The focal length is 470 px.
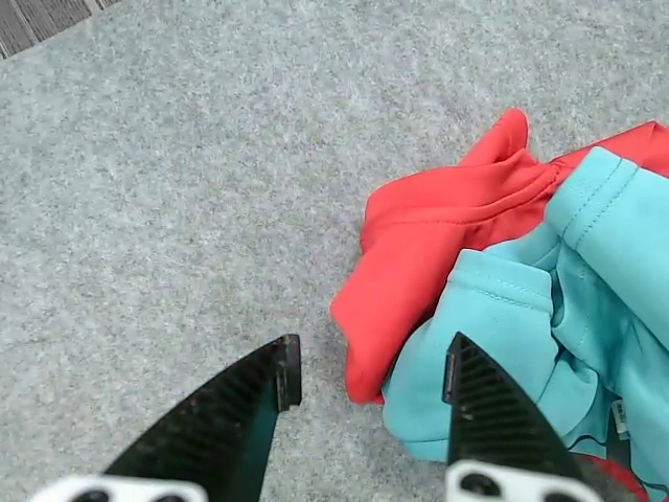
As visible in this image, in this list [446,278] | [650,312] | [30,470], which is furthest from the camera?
[30,470]

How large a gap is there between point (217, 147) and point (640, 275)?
0.20m

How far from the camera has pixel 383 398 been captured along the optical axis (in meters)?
0.22

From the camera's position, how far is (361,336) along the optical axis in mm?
207

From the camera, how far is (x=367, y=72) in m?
0.26

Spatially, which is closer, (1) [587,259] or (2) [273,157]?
(1) [587,259]

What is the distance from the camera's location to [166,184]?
260 mm

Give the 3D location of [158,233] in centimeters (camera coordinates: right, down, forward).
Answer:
(-8.9, -0.7, 25.8)

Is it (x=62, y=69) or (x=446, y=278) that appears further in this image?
(x=62, y=69)

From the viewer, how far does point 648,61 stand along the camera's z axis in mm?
263

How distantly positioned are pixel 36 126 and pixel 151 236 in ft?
0.29

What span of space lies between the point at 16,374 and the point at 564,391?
26.8 centimetres

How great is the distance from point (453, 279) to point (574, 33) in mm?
173

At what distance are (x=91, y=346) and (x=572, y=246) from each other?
9.39 inches

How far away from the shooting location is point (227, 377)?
10.6 centimetres

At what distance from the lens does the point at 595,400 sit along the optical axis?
202 millimetres

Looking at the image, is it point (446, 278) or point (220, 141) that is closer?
point (446, 278)

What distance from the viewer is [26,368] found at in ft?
0.83

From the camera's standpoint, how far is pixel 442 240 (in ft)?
0.67

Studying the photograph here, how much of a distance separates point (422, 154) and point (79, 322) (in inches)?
8.15

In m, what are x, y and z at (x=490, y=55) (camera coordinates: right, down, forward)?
(0.092, -0.105, 0.264)

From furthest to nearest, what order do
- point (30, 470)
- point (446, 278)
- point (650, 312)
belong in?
point (30, 470)
point (446, 278)
point (650, 312)

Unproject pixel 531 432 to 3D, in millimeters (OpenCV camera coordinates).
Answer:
(39, 35, 90)
